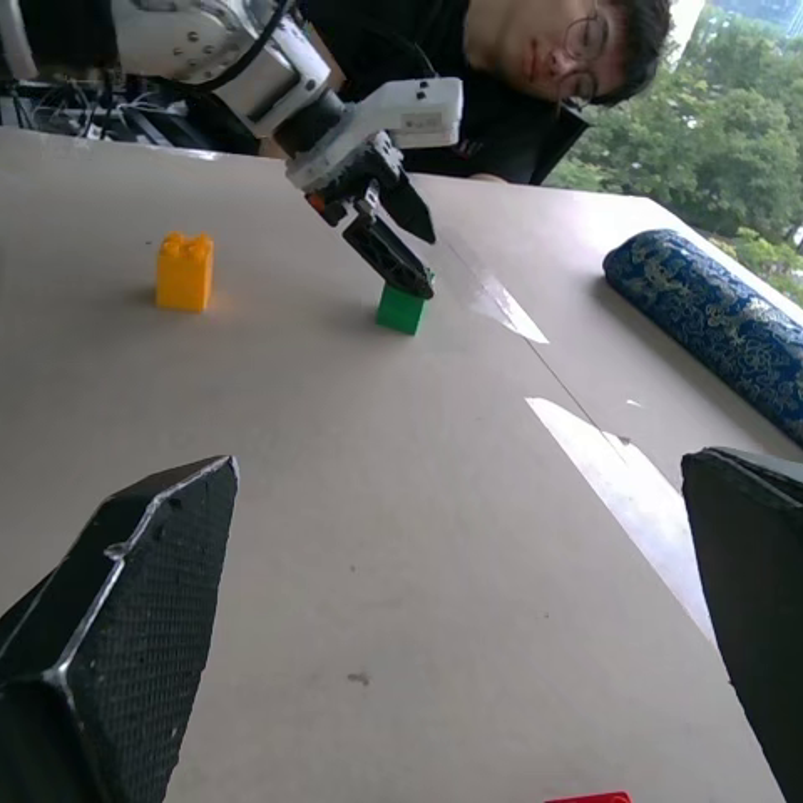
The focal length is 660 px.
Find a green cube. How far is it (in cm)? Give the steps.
Location: (398, 308)
Edges: (380, 304), (420, 317)
Apparent size = sqrt((420 - 380)^2 + (317 - 304)^2) = 42 px
Real size ≈ 2.9 cm
Distance from the camera = focal length * real size / apparent size = 660 * 2.9 / 42 = 45.6 cm
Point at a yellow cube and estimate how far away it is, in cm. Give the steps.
Location: (186, 258)
Edges: (182, 309), (187, 237)
Apparent size = sqrt((187 - 182)^2 + (309 - 237)^2) = 72 px
Real size ≈ 4.7 cm
Distance from the camera = focal length * real size / apparent size = 660 * 4.7 / 72 = 43.1 cm
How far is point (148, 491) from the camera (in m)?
0.079
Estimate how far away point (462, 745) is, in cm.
24.4
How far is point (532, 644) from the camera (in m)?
0.286
